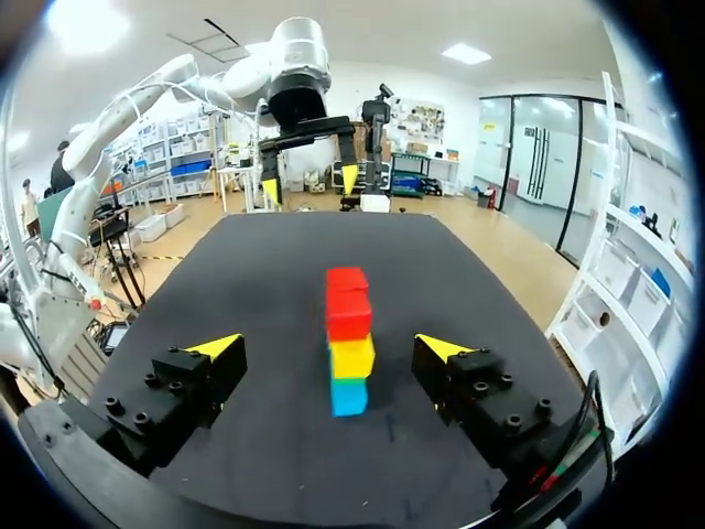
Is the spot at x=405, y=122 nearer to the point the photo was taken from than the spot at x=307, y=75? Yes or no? No.
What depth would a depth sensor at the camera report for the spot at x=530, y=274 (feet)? 5.8
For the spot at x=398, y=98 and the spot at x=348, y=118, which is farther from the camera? spot at x=398, y=98
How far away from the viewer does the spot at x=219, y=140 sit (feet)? 11.3
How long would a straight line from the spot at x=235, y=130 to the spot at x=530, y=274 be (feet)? 15.8
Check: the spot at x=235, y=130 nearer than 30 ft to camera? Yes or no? Yes.
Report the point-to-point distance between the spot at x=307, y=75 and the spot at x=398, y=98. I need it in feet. 14.6
